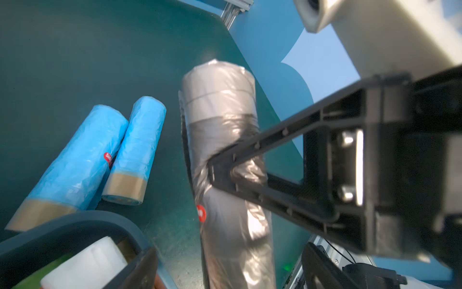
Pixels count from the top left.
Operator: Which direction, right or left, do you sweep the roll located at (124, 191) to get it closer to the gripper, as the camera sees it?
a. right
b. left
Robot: a
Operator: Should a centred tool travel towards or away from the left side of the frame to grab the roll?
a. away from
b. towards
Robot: b
